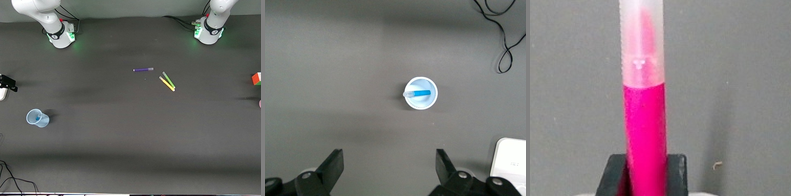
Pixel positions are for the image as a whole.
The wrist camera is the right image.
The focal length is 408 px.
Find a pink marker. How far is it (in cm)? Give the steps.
Pixel: (642, 135)
Edge pixels: (626, 138), (666, 137)
Apparent span = √((666 - 626)² + (138 - 137)²) = 40 px
Real span ≈ 1.4 cm
Distance from the camera = focal length · real span / apparent span = 408 · 1.4 / 40 = 14.3 cm
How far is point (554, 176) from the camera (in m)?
0.285
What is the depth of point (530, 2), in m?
0.376
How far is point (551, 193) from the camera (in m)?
0.278
